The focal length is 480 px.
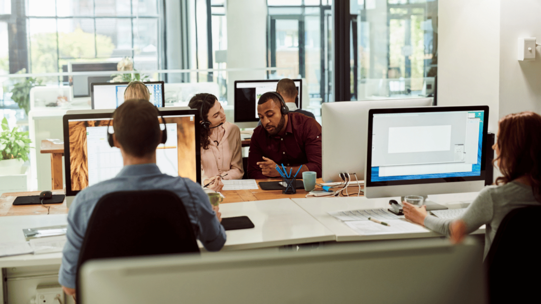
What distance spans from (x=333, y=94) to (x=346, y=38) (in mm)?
648

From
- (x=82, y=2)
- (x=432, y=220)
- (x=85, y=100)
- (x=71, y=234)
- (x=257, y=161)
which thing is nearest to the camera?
(x=71, y=234)

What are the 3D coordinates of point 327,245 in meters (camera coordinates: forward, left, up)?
(1.88, -0.22, -0.36)

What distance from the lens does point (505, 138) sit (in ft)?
4.94

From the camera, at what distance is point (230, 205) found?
2.05 meters

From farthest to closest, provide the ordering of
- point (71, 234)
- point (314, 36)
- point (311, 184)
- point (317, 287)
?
1. point (314, 36)
2. point (311, 184)
3. point (71, 234)
4. point (317, 287)

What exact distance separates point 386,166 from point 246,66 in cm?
456

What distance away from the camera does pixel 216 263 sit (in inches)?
18.7

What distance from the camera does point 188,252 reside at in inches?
45.1

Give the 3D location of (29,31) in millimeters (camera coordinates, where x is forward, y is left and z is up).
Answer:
(6844, 3429, 1709)

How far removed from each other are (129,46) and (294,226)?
7046 mm

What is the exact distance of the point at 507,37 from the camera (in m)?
3.11

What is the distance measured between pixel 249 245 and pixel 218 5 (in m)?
5.70

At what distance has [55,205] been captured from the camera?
2.12m

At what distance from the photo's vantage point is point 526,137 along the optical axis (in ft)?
4.82

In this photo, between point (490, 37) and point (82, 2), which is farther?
point (82, 2)

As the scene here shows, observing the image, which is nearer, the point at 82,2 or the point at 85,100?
the point at 85,100

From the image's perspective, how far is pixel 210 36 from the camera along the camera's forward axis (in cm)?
741

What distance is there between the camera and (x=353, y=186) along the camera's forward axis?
7.96 feet

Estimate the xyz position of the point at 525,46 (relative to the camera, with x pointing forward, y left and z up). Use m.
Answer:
(3.09, -1.64, 0.68)

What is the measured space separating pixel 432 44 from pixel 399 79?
1.73 ft

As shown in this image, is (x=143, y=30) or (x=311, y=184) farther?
(x=143, y=30)

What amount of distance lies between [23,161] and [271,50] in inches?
126
